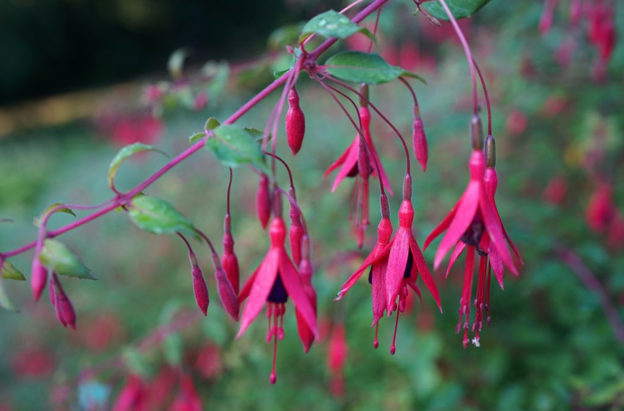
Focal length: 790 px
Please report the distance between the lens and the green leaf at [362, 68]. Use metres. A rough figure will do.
Approx. 0.21 meters
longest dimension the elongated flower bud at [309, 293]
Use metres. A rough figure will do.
Approx. 0.03 meters
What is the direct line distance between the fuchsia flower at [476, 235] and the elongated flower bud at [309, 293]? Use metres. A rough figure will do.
Approx. 0.04 meters
